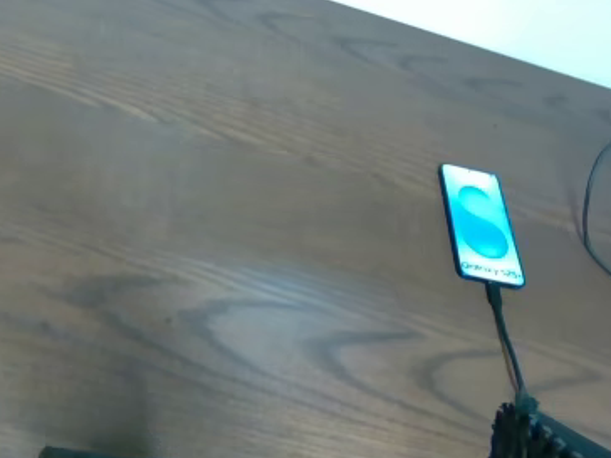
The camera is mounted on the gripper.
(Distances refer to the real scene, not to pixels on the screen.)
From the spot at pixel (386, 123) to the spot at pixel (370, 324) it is 288 millimetres.
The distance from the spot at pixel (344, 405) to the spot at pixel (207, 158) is 275 millimetres.
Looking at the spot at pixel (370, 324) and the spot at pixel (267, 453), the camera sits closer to the spot at pixel (267, 453).
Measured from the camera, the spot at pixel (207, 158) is 555 millimetres away.
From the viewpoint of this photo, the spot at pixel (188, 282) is 463 millimetres away.
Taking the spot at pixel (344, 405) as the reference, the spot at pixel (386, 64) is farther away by 317 millimetres.
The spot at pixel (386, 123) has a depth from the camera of 690 millimetres.
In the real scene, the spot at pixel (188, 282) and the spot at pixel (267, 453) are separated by 154 millimetres, point to point.
